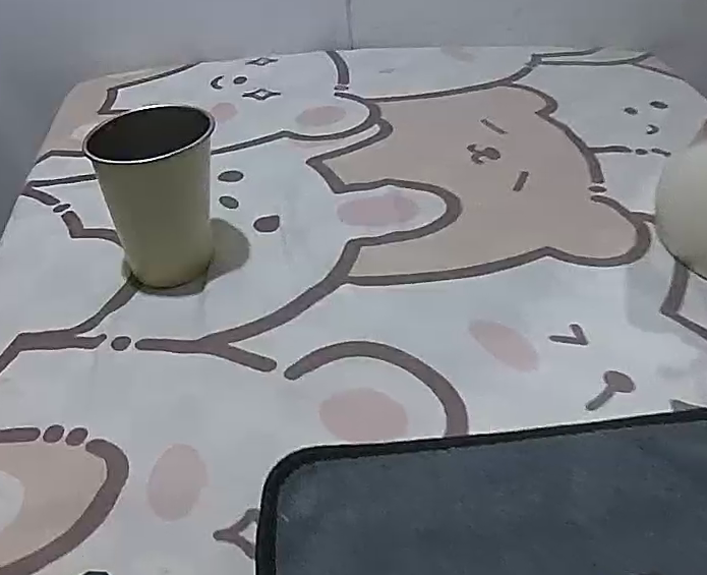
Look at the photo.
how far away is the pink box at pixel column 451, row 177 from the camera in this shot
I'd need a view that shows the pink box, and this one doesn't.
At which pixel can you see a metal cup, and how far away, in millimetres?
column 155, row 195, 460 mm
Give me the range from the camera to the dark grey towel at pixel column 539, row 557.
Looking through the camera, the dark grey towel at pixel column 539, row 557 is about 324 mm away.
